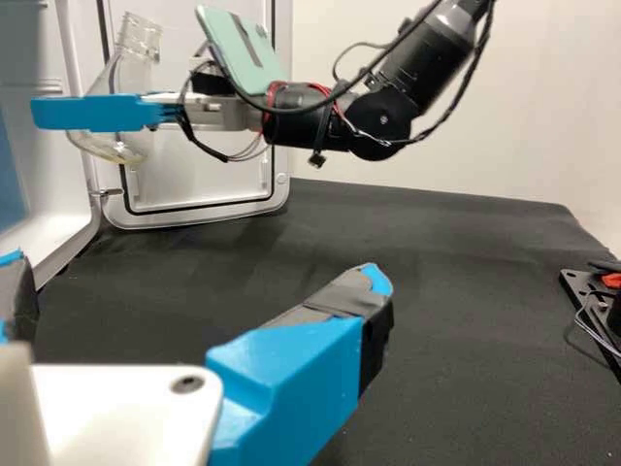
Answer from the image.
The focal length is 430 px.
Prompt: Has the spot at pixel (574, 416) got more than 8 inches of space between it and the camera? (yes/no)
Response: Yes.

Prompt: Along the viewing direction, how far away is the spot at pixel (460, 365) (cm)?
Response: About 38.2 centimeters.

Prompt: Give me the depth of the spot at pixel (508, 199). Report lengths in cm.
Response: About 82.6 centimeters.

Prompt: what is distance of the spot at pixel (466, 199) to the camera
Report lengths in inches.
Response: About 32.0 inches.

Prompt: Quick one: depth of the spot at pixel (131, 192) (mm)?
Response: About 591 millimeters.

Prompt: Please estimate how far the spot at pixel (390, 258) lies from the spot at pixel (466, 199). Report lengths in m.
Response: About 0.321 meters.

